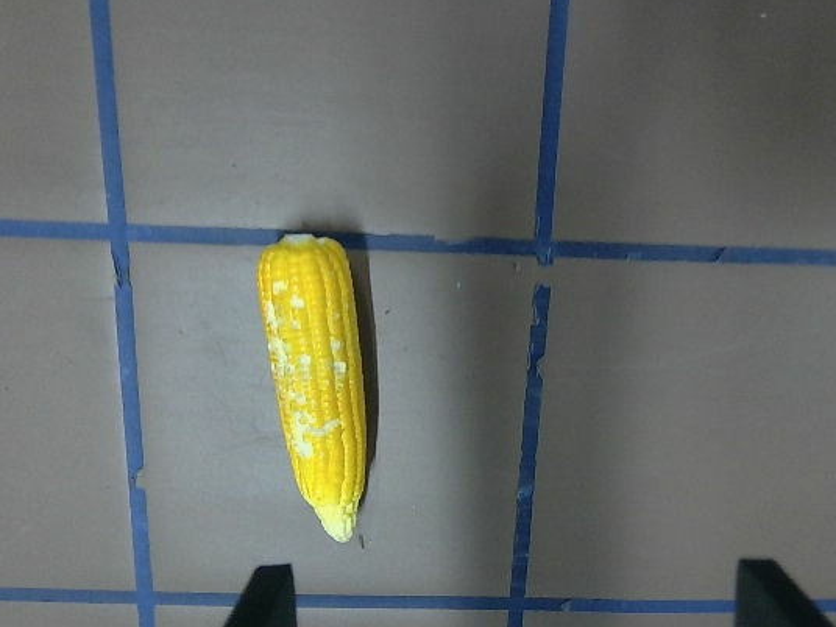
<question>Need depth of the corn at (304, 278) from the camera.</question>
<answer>0.37 m</answer>
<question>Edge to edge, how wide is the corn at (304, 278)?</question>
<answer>0.05 m</answer>
